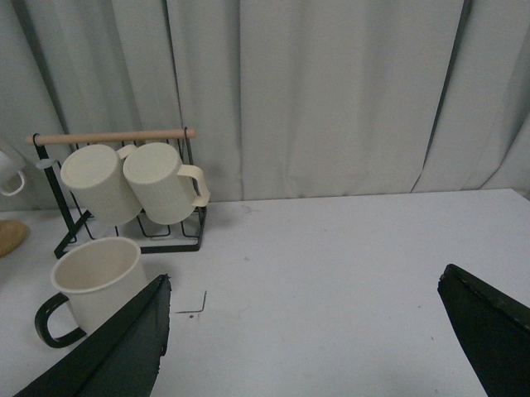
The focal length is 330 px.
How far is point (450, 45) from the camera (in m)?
0.487
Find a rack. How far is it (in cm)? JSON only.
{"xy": [179, 136], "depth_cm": 49.3}
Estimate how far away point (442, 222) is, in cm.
58.7
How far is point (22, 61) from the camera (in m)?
0.474
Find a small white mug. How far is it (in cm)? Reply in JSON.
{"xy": [91, 171], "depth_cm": 42.7}
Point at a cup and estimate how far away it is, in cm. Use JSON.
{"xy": [100, 275], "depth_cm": 42.1}
